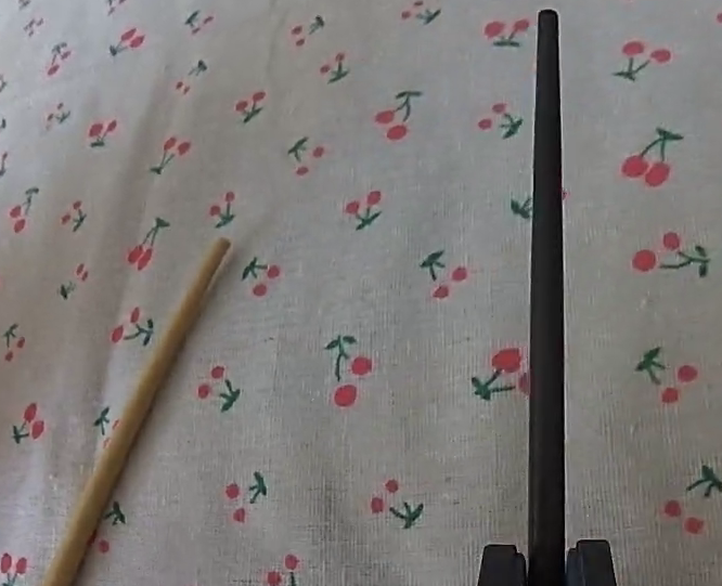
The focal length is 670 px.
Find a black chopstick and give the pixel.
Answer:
[549, 293]

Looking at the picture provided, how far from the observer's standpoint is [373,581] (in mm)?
168

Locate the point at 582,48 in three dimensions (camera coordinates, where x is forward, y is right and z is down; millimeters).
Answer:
(212, 60, -70)

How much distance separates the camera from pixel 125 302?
238 millimetres

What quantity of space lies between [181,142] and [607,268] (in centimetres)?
15.0

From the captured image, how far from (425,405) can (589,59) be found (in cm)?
10.7

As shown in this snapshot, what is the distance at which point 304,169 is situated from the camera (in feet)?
0.761

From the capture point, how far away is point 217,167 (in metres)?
0.247

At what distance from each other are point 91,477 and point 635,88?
182mm

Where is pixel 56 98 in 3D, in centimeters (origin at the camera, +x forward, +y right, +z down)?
(30.6, -12.8, -7.9)

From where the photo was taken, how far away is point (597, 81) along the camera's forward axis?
0.673 feet

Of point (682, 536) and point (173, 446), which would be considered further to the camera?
point (173, 446)

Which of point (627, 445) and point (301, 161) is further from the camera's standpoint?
point (301, 161)

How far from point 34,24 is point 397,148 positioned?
22.6 cm

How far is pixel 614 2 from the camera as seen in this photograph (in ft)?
0.709

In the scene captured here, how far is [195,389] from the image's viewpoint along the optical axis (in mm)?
212

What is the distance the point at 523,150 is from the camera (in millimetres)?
204

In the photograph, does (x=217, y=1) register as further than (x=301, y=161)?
Yes
